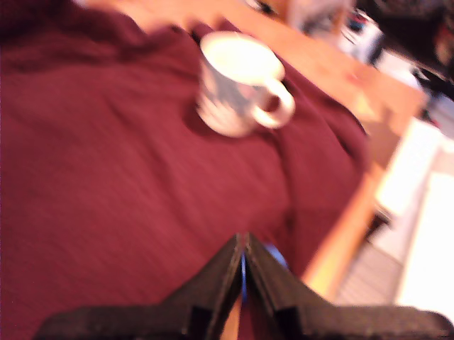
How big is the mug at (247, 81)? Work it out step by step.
Real size ≈ 11.2 cm
Opposite edges: (245, 134), (249, 36)
Size in pixels = sqrt((249 - 245)^2 + (134 - 36)^2) = 98 px
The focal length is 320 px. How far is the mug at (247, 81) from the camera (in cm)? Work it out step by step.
Depth = focal length * real size / size in pixels = 320 * 11.2 / 98 = 36.6 cm
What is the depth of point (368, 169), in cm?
39.2
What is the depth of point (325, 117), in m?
0.429
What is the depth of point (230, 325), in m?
0.092
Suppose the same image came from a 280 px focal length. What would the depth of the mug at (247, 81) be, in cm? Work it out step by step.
Depth = focal length * real size / size in pixels = 280 * 11.2 / 98 = 32.0 cm
